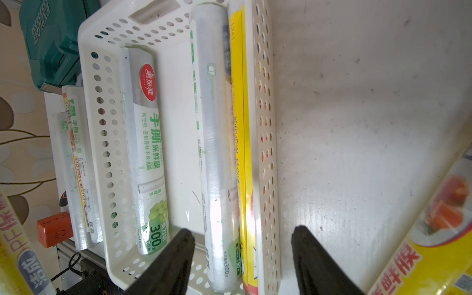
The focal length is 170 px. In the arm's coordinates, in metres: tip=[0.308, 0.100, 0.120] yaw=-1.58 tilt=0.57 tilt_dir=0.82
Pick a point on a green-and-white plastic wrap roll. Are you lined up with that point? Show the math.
Green-and-white plastic wrap roll: pixel (209, 15)
Going straight down, the gripper lands at: (257, 213)
Offset right in the picture ≈ -0.067 m
Offset up in the picture ≈ 0.167 m
Picture right, in the arm's axes = (cos(yaw), sin(yaw)) = (cos(-1.58), sin(-1.58)) = (-0.009, -1.000)
Picture up, in the arm's axes = (-sin(yaw), cos(yaw)) = (1.000, -0.009)
Move = offset right × picture right + offset up × picture up = -0.067 × (-0.009, -1.000) + 0.167 × (1.000, -0.009) = (0.168, 0.065) m
New position = tip + move = (0.308, 0.100) + (0.168, 0.065) = (0.476, 0.165) m
Length of the move = √(0.168² + 0.065²) = 0.180 m
Lined up (within 0.02 m)? 0.180 ≥ 0.02, so no
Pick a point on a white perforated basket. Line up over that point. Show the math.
White perforated basket: pixel (112, 30)
Going straight down, the gripper lands at: (257, 213)
Offset right in the picture ≈ -0.210 m
Offset up in the picture ≈ 0.179 m
Picture right, in the arm's axes = (cos(yaw), sin(yaw)) = (cos(-1.58), sin(-1.58)) = (-0.009, -1.000)
Picture up, in the arm's axes = (-sin(yaw), cos(yaw)) = (1.000, -0.009)
Move = offset right × picture right + offset up × picture up = -0.210 × (-0.009, -1.000) + 0.179 × (1.000, -0.009) = (0.181, 0.208) m
New position = tip + move = (0.308, 0.100) + (0.181, 0.208) = (0.489, 0.308) m
Length of the move = √(0.181² + 0.208²) = 0.276 m
Lined up to begin with (within 0.02 m)? 0.276 ≥ 0.02, so no
